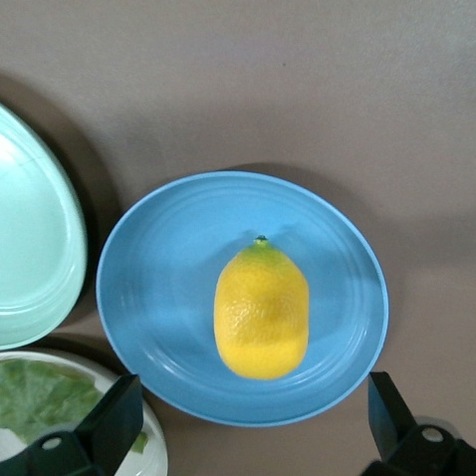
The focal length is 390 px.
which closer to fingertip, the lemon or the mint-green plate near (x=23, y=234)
The lemon
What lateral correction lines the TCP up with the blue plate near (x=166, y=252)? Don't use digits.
Seven centimetres to the left
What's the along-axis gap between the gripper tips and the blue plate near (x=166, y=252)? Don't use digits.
Eleven centimetres
